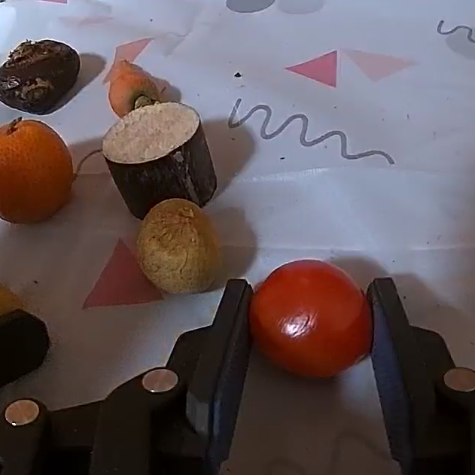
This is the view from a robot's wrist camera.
Using top-left origin pixel coordinates, which of the small orange near [23, 164] or the dark round fruit near [40, 73] has the maximum vertical coordinate?
=> the small orange
When the small orange near [23, 164] and the red tomato near [312, 321] are slid together sideways, which edge of the small orange near [23, 164] makes contact, left or right?
=> right
If a cloth is pulled across the picture starting from the left edge, which gets covered first: the dark round fruit near [40, 73] or the red tomato near [312, 321]?
=> the dark round fruit
If this image were a map with north pointing down, which of the red tomato near [312, 321] or the dark round fruit near [40, 73] would lie further north?
=> the red tomato
Does the dark round fruit near [40, 73] fail to be nearer the lens than the red tomato near [312, 321]?
=> yes
